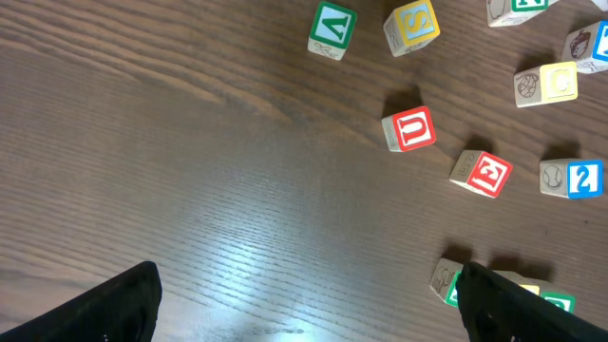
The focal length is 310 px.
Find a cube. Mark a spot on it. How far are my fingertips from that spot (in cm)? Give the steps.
Where the fingertips would meet: at (303, 280), depth ≈ 9.5 cm
Cube: at (334, 18), depth ≈ 23.2 cm
Ahead = object depth - fingertip depth = 23.2 - 9.5 = 13.7 cm
Right of the fingertips ≈ 2.2 cm
Down from the fingertips ≈ -15.0 cm
Straight-line distance = √(ahead² + right² + down²) = √(13.7² + 2.2² + (-15.0)²) = 20.4 cm
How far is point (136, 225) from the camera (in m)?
0.270
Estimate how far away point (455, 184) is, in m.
0.278
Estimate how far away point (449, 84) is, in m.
0.270
